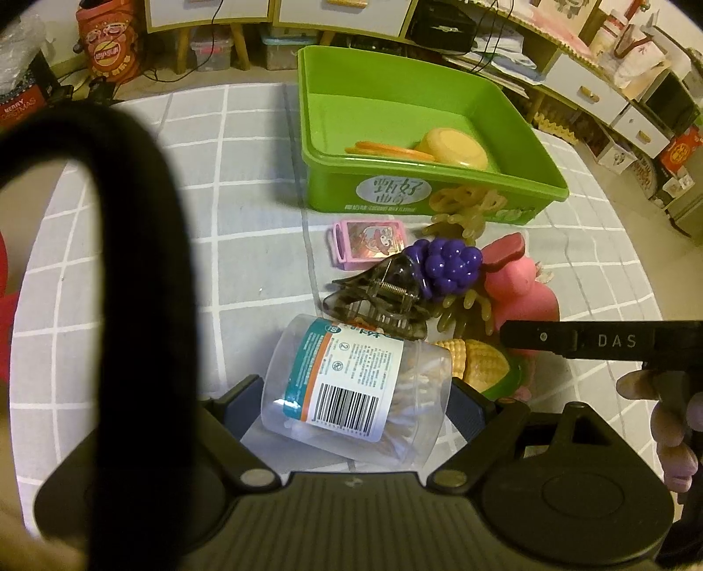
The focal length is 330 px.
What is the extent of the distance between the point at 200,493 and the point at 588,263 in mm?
414

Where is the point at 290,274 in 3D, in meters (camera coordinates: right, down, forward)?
(-0.044, -0.022, 0.229)

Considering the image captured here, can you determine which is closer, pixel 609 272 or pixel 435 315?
pixel 435 315

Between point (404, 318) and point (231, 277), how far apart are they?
4.77 inches

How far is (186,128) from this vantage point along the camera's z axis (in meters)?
0.267

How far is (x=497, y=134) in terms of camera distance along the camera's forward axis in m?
0.335

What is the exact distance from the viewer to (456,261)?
0.196 metres

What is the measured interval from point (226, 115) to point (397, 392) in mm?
319

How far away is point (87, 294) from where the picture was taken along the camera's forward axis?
0.614ft

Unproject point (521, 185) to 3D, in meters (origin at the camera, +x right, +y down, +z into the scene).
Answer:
(0.141, -0.100, 0.235)

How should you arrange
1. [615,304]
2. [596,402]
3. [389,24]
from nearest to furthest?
[596,402], [615,304], [389,24]

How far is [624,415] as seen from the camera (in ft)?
0.809

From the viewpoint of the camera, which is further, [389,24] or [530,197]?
[389,24]

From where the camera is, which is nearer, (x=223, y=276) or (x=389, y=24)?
(x=223, y=276)

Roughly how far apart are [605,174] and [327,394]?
168.4 centimetres

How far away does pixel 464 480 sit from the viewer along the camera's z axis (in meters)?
0.058

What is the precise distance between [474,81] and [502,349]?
0.337 meters

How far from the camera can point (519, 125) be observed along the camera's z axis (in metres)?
0.298

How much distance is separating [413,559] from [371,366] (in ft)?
0.299

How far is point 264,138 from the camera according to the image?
277 mm

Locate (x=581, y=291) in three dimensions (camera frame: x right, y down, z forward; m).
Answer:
(0.249, -0.015, 0.293)

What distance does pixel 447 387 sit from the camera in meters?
0.126

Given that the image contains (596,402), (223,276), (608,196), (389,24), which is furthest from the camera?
(608,196)
